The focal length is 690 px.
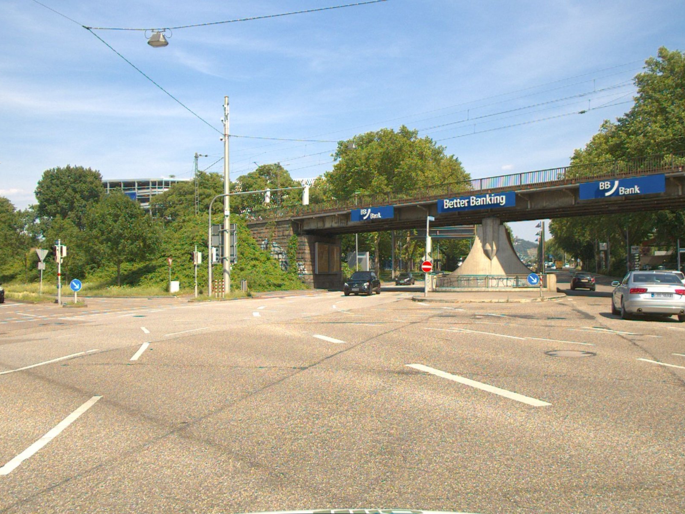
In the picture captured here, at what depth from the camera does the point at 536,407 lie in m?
6.79

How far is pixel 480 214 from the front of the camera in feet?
165

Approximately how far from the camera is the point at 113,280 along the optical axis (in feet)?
226

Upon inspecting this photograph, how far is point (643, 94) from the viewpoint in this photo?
7297 cm

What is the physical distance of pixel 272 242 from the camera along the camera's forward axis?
216 feet

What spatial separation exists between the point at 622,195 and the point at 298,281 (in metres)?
30.5

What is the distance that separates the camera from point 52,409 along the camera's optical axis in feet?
23.1

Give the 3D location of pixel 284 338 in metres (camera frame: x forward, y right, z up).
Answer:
(13.09, -1.10, -1.47)

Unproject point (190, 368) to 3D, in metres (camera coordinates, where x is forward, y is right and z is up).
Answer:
(9.70, -2.14, -1.49)

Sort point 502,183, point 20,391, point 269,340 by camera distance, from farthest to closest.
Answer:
point 502,183 > point 269,340 > point 20,391

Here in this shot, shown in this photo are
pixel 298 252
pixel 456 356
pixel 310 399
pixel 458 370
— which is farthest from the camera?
pixel 298 252

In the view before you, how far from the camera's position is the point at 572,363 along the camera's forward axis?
9.45 metres

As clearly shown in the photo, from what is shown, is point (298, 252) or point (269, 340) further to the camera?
point (298, 252)

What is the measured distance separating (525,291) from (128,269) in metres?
45.3

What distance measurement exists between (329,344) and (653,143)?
68.7 meters

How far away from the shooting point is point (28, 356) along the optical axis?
38.2 feet

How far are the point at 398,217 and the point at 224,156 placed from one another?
14.9m

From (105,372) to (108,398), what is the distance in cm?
206

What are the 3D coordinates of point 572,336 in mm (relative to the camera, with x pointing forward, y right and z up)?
(13020, 4296, -1428)

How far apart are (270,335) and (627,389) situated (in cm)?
762

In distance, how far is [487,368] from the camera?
9.12 m

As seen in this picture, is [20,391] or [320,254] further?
[320,254]

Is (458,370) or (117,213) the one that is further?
(117,213)
